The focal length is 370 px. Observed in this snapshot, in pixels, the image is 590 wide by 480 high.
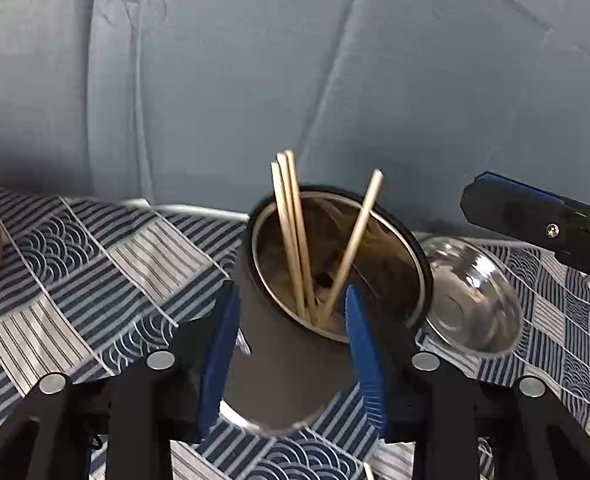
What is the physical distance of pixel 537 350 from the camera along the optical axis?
1.324ft

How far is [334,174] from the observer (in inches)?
14.37

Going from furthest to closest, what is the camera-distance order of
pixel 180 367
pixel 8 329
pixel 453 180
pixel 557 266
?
pixel 557 266 → pixel 453 180 → pixel 8 329 → pixel 180 367

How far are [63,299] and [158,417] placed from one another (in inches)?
10.54

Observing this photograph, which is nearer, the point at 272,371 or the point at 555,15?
the point at 272,371

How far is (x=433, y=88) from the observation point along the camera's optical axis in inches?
11.63

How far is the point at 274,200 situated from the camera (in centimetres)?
19.7

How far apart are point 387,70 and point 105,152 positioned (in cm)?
26.7

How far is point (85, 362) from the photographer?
0.247 metres

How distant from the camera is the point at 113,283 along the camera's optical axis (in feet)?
0.988

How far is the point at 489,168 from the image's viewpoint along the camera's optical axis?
382 mm

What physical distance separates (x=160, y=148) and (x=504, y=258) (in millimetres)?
499

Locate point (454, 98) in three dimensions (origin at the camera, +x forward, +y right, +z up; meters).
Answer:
(0.305, 0.152, 0.130)

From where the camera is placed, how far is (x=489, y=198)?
131mm

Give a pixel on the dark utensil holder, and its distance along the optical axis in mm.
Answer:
(292, 349), 165 mm

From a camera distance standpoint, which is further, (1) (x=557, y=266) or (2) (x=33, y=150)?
(1) (x=557, y=266)

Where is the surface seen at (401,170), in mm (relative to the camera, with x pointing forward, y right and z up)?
(371, 113, 72)

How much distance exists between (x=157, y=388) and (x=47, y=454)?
30 mm
